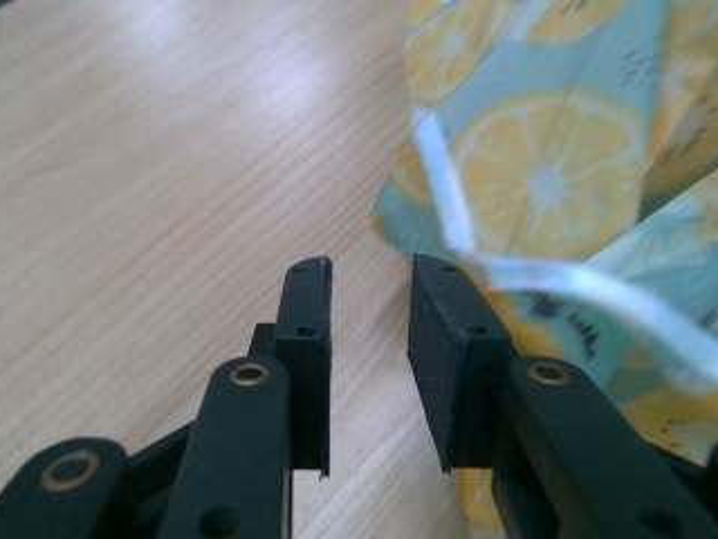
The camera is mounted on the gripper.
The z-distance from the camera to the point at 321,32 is 31 centimeters.
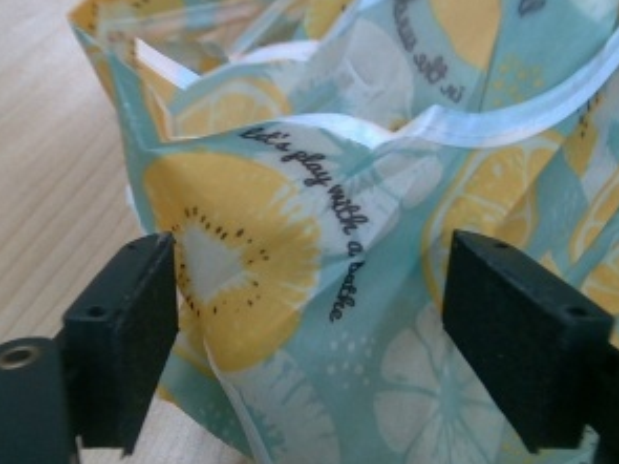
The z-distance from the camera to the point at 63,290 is 18 centimeters.
